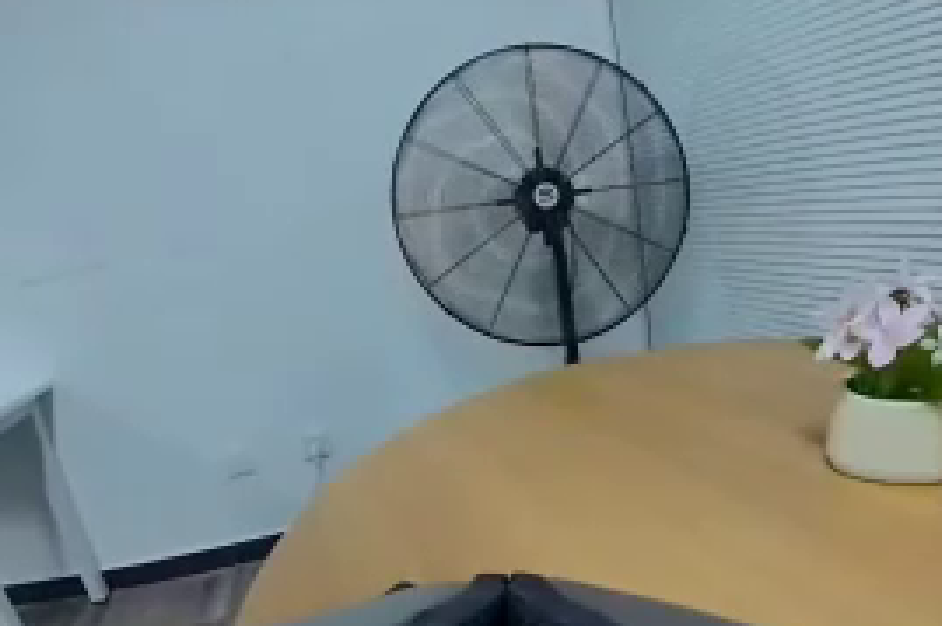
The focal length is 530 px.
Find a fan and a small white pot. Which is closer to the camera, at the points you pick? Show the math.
Fan: at (541, 201), depth ~ 136.6 cm
Small white pot: at (884, 442), depth ~ 40.8 cm
Comparison: 40.8 < 136.6
Closer: small white pot
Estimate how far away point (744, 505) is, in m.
0.43
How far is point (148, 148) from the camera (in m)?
1.39
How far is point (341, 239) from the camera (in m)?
1.60
